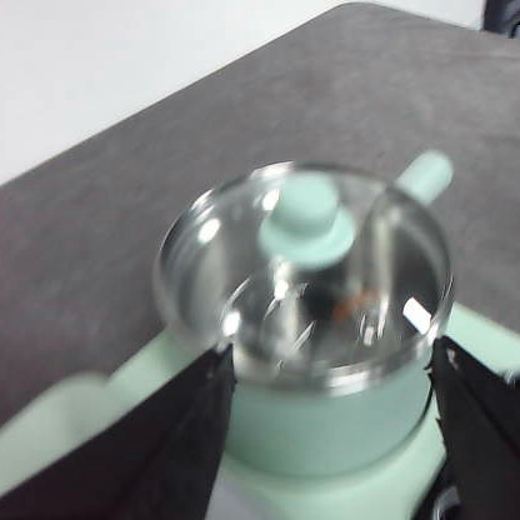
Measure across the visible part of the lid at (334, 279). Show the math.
Actual size ~ 15.5 cm
Edges: (156, 263), (450, 290)
Size in the image = sqrt((450 - 156)**2 + (290 - 263)**2) = 295 px
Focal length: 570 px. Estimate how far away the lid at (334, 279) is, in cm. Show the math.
Depth = focal length * actual size / size in the image = 570 * 15.5 / 295 = 29.9 cm
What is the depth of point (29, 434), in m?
0.290
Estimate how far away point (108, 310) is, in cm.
46.3
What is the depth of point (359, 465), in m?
0.300
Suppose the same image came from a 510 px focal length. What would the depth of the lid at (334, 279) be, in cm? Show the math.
Depth = focal length * actual size / size in the image = 510 * 15.5 / 295 = 26.8 cm
